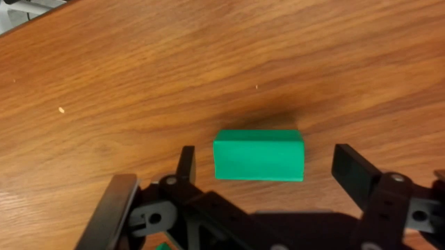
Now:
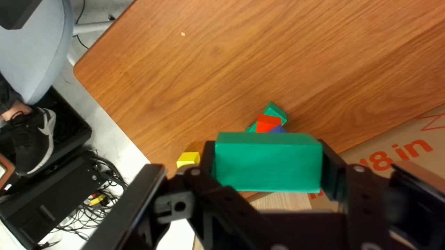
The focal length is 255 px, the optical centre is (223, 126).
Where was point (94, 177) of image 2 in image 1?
out of view
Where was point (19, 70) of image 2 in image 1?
out of view
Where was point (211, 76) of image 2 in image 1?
[87, 176]
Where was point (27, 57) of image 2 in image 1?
out of view
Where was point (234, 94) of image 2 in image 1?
hidden
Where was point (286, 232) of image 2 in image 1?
on the gripper
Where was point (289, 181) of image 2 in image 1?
moved
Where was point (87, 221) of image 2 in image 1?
out of view
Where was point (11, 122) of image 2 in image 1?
out of view
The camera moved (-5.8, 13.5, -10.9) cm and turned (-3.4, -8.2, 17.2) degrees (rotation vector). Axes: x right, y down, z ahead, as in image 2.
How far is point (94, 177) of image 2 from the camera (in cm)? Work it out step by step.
Match in image 1: out of view, so can't triangulate
Depth by eye ≈ 143.1 cm
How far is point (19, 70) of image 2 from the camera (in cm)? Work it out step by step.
Match in image 1: out of view, so can't triangulate
Depth by eye ≈ 78.5 cm
